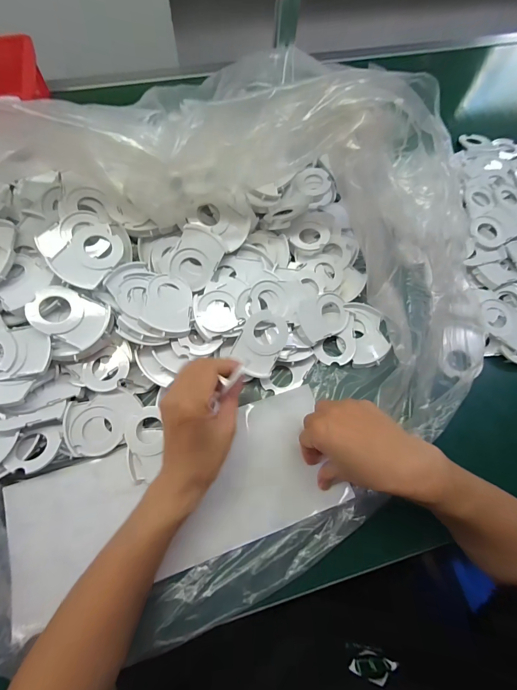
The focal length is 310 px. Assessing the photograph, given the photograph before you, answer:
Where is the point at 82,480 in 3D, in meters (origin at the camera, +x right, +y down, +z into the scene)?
(-0.192, 0.147, 0.341)

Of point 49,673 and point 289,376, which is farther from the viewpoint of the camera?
point 289,376

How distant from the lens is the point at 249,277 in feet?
1.334

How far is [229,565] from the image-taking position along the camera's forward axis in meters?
0.314

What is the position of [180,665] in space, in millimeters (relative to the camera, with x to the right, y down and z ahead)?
(-74, 306, 299)

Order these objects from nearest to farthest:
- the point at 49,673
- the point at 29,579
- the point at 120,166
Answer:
the point at 49,673
the point at 29,579
the point at 120,166

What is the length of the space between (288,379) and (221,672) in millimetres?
299

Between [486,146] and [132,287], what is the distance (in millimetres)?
683

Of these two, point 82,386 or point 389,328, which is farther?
point 389,328

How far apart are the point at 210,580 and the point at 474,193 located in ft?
2.089

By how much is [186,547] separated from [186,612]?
0.051 m

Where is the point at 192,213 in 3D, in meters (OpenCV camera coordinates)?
(-0.084, -0.166, 0.397)

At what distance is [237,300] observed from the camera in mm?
380

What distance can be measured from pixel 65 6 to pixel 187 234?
889 mm

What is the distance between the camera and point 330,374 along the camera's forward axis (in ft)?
1.313

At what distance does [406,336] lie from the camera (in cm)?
38.4

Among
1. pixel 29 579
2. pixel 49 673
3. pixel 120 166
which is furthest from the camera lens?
pixel 120 166

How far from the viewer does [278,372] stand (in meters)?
0.406

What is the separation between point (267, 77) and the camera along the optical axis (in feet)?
1.147

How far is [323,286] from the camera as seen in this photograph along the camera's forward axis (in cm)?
42.6

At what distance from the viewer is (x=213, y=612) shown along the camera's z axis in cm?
30.1

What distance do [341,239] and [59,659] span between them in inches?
20.33

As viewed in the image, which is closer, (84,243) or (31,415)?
(31,415)
